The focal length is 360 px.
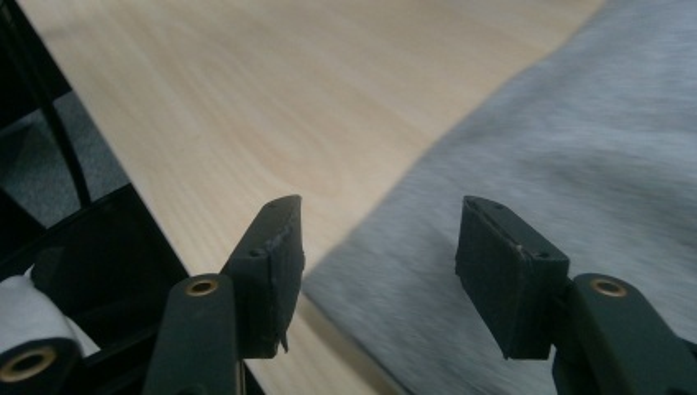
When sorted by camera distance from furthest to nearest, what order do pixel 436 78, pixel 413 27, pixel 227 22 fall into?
pixel 227 22 > pixel 413 27 > pixel 436 78

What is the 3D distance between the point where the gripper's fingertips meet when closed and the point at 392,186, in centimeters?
4.3

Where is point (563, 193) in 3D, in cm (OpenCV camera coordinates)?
(8.5, -0.2, 14.1)

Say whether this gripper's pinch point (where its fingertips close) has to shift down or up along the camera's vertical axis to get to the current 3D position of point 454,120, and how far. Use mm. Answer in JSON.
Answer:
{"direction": "up", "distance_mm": 42}

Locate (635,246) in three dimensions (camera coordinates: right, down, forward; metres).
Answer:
(0.102, 0.017, 0.126)

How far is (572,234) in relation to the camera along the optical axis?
12.9 centimetres

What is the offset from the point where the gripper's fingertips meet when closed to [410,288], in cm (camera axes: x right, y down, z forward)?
(1.3, 2.5, 1.3)

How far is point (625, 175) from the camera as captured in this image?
138 mm

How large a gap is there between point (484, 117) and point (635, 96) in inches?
2.60

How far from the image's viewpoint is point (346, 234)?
14.5cm

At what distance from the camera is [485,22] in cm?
20.4

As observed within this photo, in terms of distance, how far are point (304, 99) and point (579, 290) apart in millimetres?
156

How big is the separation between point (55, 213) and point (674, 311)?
120.0 centimetres

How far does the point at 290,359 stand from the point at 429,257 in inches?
2.41

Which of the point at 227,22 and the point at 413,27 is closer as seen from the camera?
the point at 413,27

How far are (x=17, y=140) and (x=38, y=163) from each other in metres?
0.151

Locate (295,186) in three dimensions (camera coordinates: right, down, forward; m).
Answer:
(-0.023, -0.005, 0.159)

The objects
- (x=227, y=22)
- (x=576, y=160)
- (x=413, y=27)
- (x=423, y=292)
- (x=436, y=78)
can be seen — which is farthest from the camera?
(x=227, y=22)

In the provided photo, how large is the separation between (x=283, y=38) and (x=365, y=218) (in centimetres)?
13.6

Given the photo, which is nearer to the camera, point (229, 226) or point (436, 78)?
point (229, 226)

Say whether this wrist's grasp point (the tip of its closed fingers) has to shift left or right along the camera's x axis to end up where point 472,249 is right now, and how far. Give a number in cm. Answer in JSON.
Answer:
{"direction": "right", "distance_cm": 2.3}

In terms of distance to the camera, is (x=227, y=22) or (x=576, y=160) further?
(x=227, y=22)

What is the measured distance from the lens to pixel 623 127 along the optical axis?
0.494ft

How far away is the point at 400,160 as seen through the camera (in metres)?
0.159

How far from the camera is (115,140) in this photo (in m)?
0.183

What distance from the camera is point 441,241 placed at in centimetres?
13.8

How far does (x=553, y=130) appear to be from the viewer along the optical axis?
0.512 ft
